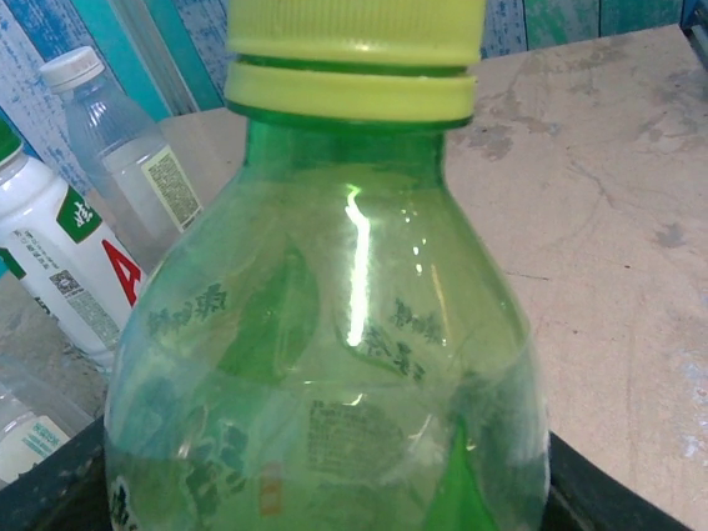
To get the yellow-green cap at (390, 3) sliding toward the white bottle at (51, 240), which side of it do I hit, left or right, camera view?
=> Right
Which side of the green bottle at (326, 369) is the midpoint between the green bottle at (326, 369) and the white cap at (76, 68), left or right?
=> Left
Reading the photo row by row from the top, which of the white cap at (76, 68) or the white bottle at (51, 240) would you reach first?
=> The white cap
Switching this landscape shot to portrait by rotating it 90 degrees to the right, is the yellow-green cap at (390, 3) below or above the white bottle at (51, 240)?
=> Below
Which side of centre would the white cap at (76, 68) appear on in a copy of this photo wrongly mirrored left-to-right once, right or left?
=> Right
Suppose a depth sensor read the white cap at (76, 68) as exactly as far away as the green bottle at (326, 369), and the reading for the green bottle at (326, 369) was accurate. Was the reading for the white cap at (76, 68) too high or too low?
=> Too low
